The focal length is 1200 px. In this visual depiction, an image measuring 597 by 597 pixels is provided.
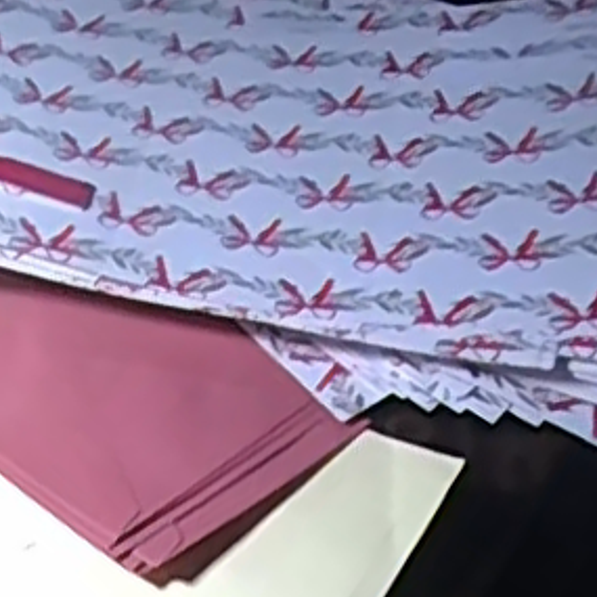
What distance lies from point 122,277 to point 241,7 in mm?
173

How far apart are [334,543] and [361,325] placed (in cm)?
7.0

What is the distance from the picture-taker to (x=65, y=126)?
429 mm

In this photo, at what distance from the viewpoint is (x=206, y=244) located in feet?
1.306

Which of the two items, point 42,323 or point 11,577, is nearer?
point 11,577

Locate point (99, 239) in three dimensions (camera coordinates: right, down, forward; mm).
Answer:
(-65, -19, 389)

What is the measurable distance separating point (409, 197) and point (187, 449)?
121 mm

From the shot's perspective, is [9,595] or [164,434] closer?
[9,595]

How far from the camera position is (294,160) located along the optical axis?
0.432m

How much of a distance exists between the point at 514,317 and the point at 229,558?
0.379 ft

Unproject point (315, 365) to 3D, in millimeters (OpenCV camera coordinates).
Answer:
(5, 22, 391)

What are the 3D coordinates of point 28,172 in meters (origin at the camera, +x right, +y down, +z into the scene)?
(-0.091, -0.042, 0.402)

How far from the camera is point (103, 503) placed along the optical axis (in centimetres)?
33.8

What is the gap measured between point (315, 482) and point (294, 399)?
3.1 cm

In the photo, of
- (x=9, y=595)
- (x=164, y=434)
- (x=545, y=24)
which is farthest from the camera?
(x=545, y=24)

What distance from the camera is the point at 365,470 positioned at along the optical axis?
1.200 feet

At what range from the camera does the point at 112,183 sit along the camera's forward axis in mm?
410

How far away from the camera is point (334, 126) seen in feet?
1.458

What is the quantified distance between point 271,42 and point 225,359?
0.155 m

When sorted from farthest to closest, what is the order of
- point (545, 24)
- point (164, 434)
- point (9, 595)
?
point (545, 24) > point (164, 434) > point (9, 595)

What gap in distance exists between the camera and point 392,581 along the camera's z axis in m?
0.336

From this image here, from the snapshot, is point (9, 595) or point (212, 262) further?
point (212, 262)

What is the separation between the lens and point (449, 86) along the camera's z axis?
0.454m
